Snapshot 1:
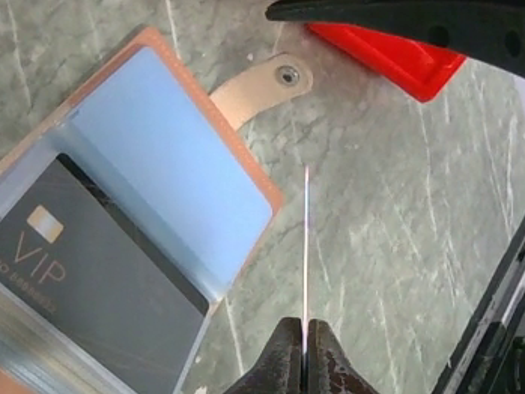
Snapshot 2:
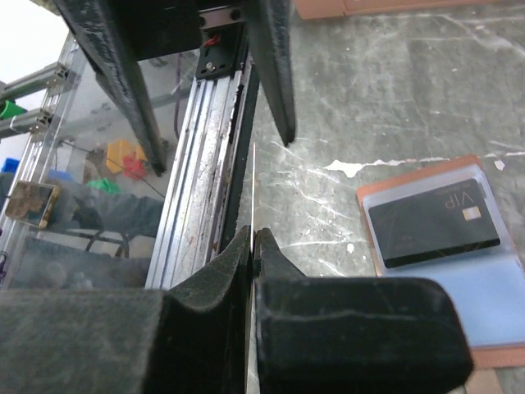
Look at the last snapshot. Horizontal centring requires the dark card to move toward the left.
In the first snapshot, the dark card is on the left.
